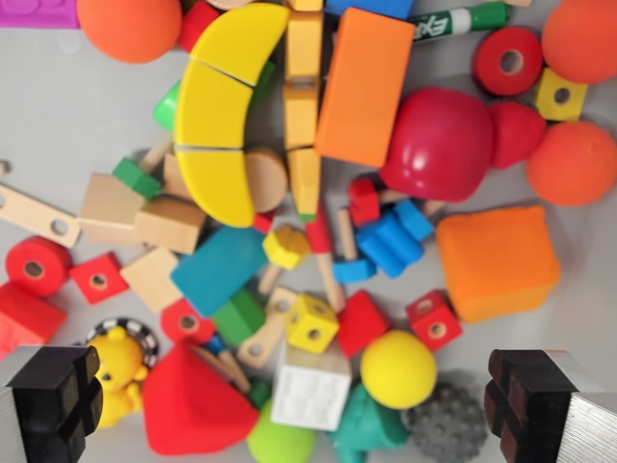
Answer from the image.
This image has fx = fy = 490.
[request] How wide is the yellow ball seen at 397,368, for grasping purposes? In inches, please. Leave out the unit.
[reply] 2.4
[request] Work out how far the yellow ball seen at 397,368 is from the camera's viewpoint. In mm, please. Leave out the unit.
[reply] 383
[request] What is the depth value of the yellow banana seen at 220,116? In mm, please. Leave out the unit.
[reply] 302
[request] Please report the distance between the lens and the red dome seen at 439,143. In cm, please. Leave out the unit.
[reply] 31.0
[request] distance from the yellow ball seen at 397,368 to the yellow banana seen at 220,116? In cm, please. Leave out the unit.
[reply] 23.1
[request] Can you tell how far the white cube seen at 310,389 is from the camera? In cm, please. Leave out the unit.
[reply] 39.2
